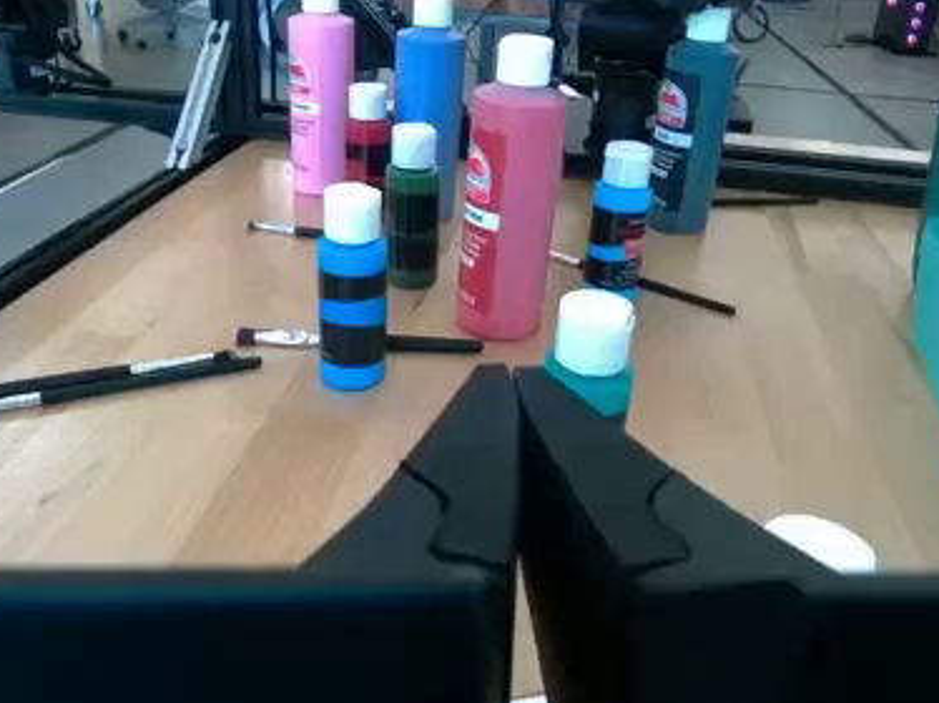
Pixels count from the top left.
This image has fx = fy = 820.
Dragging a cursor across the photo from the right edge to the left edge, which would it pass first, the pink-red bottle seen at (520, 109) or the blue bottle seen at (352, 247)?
the pink-red bottle
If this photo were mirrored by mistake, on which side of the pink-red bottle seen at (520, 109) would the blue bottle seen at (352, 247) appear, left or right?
right
